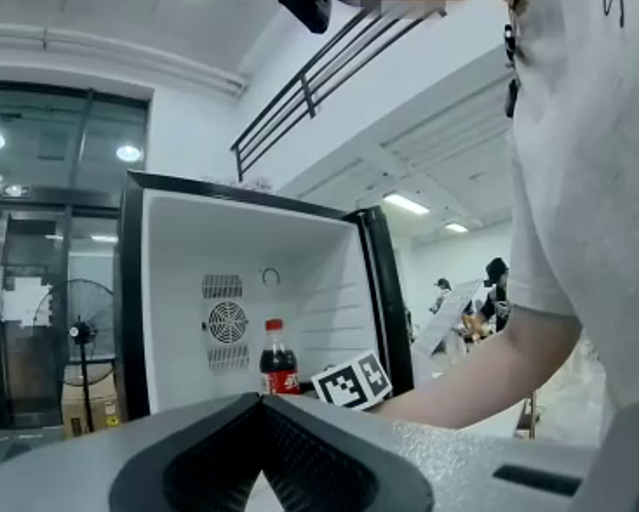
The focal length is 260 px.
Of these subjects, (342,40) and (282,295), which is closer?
(282,295)

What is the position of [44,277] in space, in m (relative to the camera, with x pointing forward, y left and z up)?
(1.901, 2.942, -0.205)

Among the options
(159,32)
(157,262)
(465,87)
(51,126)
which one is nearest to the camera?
(157,262)

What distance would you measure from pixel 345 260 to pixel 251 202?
0.235 m

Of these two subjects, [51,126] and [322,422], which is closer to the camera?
[322,422]

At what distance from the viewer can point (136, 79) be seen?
2.786 metres

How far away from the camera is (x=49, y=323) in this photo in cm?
184.8

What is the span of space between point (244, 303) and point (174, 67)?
13.931ft

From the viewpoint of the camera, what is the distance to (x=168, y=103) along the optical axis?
3076 mm

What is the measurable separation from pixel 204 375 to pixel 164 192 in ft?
1.145

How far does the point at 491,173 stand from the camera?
3.504 m

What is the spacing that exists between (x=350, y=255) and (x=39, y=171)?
147.93 inches

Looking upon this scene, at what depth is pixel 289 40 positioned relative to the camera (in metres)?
3.083

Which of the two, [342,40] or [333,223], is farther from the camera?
[342,40]

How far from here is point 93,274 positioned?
2.300 meters

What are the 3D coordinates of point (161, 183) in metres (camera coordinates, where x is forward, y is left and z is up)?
(0.272, 0.184, 0.089)

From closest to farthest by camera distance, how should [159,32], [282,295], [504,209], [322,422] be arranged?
[322,422] < [282,295] < [159,32] < [504,209]

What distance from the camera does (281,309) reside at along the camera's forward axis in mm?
606

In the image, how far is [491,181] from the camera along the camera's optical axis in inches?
148.53

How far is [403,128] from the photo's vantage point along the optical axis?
2.186m

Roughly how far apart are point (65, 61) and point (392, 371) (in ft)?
15.627

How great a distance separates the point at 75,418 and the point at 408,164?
423.0cm

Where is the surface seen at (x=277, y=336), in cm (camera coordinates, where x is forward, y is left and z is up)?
(42.1, 6.7, -13.5)
